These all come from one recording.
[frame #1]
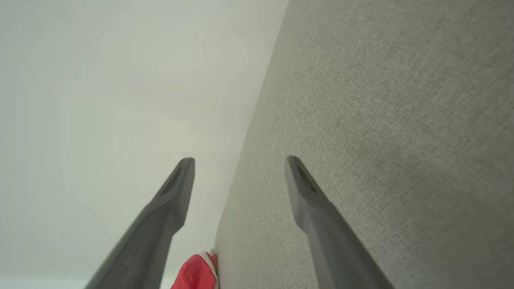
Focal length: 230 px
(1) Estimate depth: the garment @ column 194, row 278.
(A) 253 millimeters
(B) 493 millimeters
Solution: (B) 493 millimeters
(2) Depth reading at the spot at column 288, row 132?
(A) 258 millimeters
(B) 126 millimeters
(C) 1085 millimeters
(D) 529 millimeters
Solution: (A) 258 millimeters
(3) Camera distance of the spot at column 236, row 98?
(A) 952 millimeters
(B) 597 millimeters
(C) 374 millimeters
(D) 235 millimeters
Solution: (B) 597 millimeters
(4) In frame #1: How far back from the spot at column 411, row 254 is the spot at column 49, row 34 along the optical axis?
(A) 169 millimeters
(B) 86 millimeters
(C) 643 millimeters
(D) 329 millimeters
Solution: (D) 329 millimeters
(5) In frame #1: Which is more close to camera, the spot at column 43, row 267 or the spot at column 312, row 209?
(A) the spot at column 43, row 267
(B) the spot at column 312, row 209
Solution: (B) the spot at column 312, row 209
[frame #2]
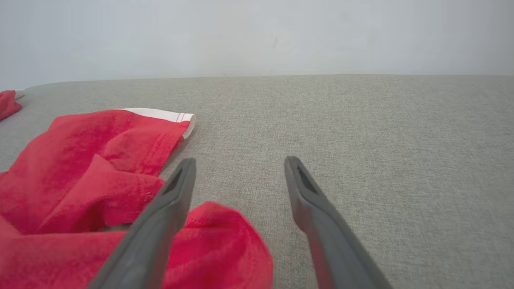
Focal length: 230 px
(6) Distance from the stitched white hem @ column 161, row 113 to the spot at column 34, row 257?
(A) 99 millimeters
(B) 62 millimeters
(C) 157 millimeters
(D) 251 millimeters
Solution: (C) 157 millimeters
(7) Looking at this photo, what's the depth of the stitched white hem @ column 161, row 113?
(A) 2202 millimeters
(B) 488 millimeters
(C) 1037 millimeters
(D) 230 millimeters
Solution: (D) 230 millimeters
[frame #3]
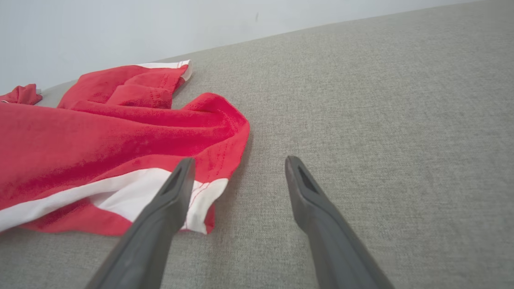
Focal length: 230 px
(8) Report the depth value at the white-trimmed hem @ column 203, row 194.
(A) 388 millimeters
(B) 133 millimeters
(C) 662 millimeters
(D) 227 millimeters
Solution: (B) 133 millimeters
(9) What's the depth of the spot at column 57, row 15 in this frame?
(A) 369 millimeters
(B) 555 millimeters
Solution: (B) 555 millimeters
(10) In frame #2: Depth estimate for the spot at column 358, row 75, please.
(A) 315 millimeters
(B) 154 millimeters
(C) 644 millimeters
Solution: (A) 315 millimeters
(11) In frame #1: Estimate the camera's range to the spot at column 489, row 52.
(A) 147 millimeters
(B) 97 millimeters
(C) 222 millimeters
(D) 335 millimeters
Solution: (B) 97 millimeters
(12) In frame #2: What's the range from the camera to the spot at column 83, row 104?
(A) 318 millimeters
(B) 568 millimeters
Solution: (A) 318 millimeters
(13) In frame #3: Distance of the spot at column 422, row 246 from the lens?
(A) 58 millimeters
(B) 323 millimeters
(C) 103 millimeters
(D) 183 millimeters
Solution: (C) 103 millimeters
